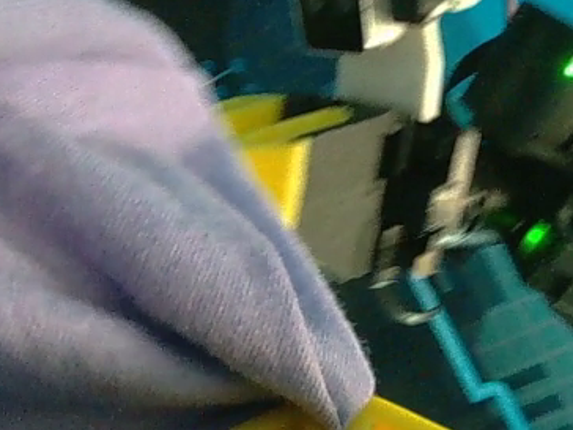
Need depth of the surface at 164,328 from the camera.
roughly 8.8 cm
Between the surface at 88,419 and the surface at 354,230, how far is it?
roughly 14.3 cm
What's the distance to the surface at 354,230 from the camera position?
roughly 21.7 cm
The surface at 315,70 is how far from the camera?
roughly 75.1 cm
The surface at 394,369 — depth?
roughly 77.9 cm
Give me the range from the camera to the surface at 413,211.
roughly 22.4 cm
